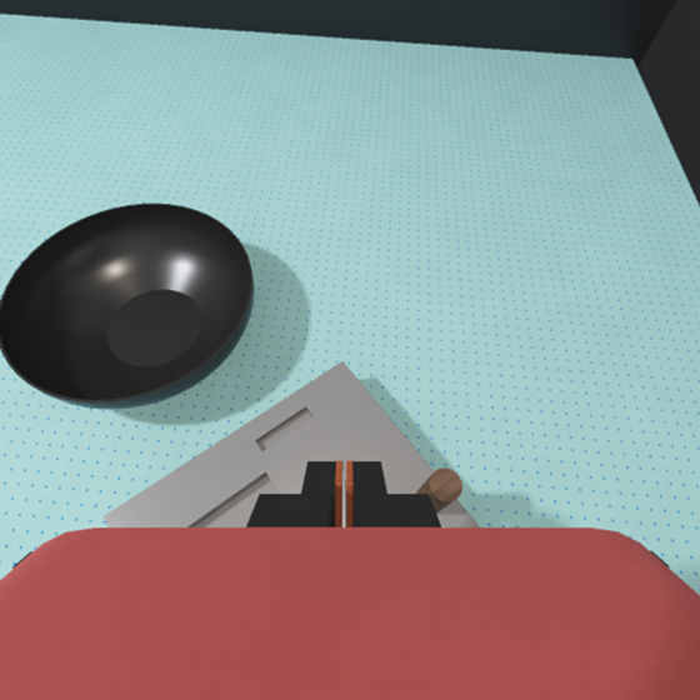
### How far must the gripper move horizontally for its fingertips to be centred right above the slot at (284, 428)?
6.1 cm

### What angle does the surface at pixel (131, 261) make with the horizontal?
30 degrees

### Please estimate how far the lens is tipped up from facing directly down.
29 degrees

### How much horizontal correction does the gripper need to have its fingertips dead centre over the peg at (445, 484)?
4.9 cm

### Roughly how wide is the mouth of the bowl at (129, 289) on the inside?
15.3 cm

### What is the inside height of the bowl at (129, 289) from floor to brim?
4.4 cm

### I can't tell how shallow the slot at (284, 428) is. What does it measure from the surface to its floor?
0.5 cm

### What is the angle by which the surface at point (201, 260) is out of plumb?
57 degrees

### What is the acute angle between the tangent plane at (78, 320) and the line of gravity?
62 degrees

